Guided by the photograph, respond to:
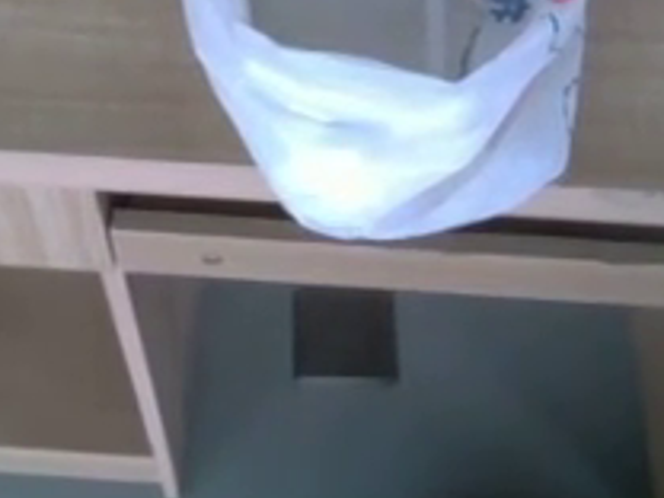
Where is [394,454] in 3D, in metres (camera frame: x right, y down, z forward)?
(0.059, 0.214, 1.144)

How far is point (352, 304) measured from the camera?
121.6 centimetres

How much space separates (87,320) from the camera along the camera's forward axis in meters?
1.064

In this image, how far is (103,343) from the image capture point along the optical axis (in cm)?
105.6

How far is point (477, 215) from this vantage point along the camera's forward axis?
450 millimetres

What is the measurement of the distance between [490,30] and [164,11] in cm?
15.8

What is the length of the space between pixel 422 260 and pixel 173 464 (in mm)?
510

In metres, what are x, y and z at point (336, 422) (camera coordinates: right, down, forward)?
(0.000, 0.184, 1.157)

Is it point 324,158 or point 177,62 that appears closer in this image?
point 324,158

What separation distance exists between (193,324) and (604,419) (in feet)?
1.484

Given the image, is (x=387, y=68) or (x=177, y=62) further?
(x=177, y=62)

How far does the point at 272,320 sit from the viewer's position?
1.207 m

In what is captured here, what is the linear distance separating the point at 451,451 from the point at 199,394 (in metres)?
0.272

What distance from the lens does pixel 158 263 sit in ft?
1.954

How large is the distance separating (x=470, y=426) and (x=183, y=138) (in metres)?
0.758

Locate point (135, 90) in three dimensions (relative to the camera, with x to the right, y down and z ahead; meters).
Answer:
(-0.093, -0.073, 0.488)

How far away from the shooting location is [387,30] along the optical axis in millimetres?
516

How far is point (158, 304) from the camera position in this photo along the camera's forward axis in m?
0.827

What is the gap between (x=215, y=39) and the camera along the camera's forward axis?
0.400 meters

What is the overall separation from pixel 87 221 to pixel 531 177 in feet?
0.762
